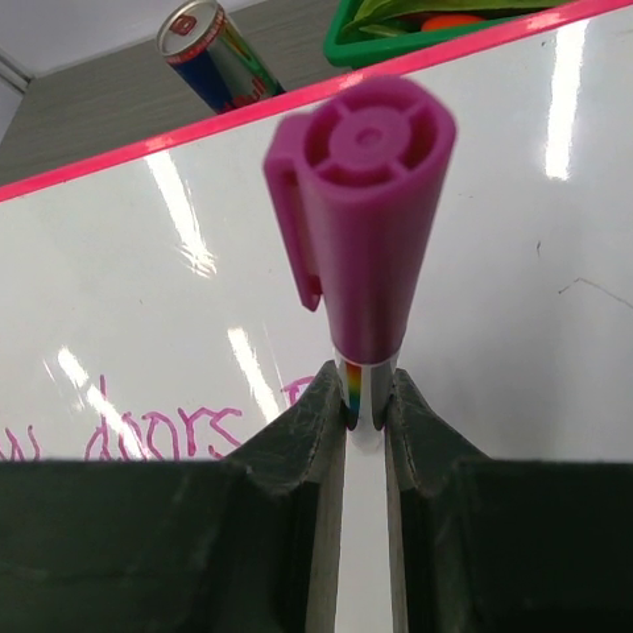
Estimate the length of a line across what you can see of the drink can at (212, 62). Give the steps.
True span ≈ 4.9 cm
Edge pixels: (186, 82), (244, 39)
Span in pixels = √((244 − 186)² + (82 − 39)²) = 72 px
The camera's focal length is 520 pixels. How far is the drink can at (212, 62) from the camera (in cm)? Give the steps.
Distance from the camera = focal length × true span / span in pixels = 520 × 4.9 / 72 = 35.4 cm
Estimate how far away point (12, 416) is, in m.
0.237
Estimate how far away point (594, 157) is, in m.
0.157
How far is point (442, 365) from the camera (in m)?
0.181
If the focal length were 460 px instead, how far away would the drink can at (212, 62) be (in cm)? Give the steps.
Distance from the camera = focal length × true span / span in pixels = 460 × 4.9 / 72 = 31.3 cm
